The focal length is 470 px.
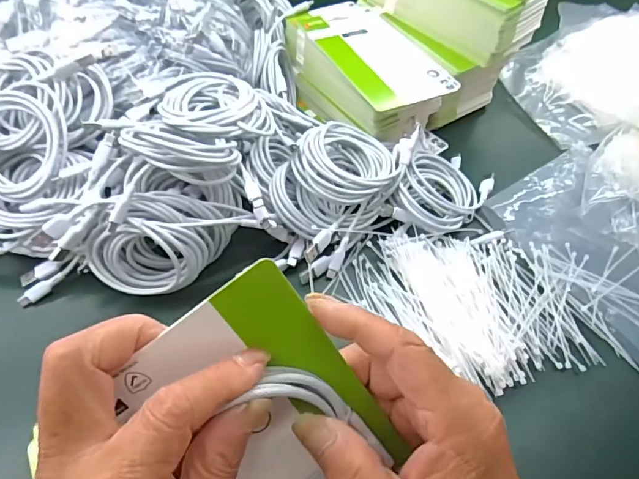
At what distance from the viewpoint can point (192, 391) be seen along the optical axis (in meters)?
0.18

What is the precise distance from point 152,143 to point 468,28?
0.35 m

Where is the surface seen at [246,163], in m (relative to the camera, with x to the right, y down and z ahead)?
(-0.067, -0.071, 0.435)

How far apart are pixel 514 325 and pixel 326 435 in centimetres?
26.0

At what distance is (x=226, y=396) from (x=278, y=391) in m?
0.03

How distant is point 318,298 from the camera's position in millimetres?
213

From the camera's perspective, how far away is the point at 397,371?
196 millimetres

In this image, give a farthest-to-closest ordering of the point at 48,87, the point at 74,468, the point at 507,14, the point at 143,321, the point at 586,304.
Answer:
the point at 507,14 → the point at 586,304 → the point at 48,87 → the point at 143,321 → the point at 74,468

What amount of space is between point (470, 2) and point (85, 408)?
1.644 feet

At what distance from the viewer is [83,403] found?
17.6 cm

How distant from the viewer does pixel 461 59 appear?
0.52 metres

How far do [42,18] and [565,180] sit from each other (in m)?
0.55

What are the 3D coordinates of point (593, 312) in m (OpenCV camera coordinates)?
(0.246, 0.065, 0.421)

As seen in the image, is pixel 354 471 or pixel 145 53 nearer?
pixel 354 471

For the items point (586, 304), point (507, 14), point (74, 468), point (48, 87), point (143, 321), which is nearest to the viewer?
point (74, 468)

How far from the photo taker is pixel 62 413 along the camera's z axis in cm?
17.2

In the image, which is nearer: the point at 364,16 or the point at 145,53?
the point at 145,53

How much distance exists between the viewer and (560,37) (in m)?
0.67

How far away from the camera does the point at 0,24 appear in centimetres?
43.8

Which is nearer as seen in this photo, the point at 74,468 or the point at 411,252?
the point at 74,468

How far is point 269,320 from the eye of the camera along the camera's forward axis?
0.21m

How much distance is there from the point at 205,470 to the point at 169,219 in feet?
0.75

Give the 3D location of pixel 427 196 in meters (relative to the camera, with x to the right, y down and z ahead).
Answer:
(0.106, -0.042, 0.458)
